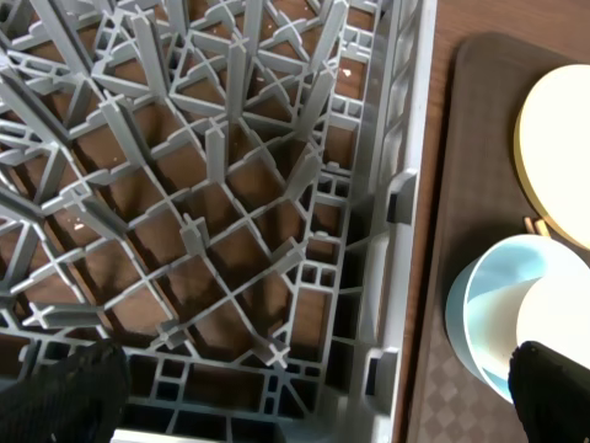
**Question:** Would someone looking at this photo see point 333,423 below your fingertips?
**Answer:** Yes.

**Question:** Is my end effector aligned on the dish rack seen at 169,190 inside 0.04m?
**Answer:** no

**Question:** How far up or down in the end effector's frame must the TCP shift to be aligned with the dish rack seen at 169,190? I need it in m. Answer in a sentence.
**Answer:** For the arm to point straight at the dish rack seen at 169,190, its up/down shift in the gripper frame is 0.032m down.

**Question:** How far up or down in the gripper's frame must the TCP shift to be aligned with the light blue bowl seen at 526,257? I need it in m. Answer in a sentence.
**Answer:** The up/down offset of the light blue bowl seen at 526,257 from the tool axis, in the gripper's frame, is 0.086m down.

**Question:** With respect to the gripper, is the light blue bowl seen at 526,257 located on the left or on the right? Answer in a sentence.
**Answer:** From the hand's current position, the light blue bowl seen at 526,257 is to the right.

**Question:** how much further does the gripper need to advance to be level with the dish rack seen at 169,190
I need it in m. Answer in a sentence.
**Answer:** Projected onto the approach axis, the distance from the fingertips to the dish rack seen at 169,190 comes to 0.193m.

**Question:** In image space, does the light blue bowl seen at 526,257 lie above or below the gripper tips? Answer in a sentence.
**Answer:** In the image, the light blue bowl seen at 526,257 is above the gripper tips.

